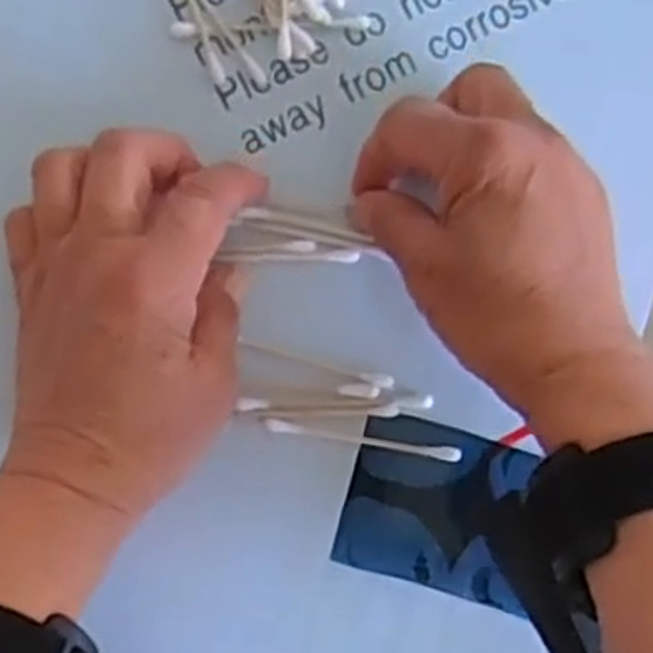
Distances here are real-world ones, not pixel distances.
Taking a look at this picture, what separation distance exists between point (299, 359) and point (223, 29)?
4.99 inches

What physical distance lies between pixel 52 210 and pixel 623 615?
222 mm

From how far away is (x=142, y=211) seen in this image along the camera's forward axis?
36.4 centimetres

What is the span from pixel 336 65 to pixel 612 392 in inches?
6.89

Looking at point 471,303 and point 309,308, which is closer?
point 471,303

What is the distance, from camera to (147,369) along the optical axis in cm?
33.1

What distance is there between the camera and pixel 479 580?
0.389m

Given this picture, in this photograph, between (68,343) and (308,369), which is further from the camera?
(308,369)

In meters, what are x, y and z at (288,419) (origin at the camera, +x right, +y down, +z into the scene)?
(-0.014, 0.035, 0.392)

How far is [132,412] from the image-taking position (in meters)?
0.331

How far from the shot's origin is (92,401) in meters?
0.330

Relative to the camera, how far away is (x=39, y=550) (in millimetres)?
313

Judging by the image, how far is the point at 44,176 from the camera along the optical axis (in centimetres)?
36.1

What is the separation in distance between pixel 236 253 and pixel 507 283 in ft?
0.374

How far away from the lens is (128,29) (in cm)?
41.0

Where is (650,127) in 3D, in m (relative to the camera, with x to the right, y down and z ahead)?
(0.124, -0.075, 0.415)

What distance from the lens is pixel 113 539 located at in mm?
333

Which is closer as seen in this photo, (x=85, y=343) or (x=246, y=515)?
(x=85, y=343)

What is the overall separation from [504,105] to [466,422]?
114 millimetres

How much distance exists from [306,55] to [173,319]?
0.123 m

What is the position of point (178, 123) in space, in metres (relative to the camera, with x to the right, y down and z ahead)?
(-0.055, -0.075, 0.408)
